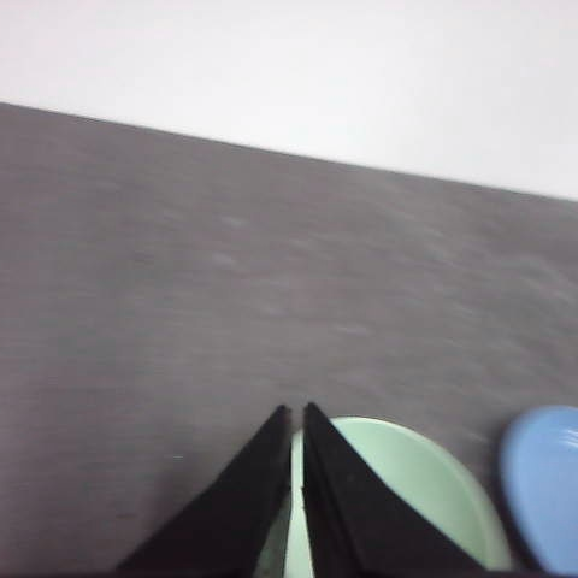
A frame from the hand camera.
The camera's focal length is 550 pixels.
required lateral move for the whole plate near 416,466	right
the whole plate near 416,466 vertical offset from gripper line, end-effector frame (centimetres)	16.1 down
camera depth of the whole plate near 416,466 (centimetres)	35.5
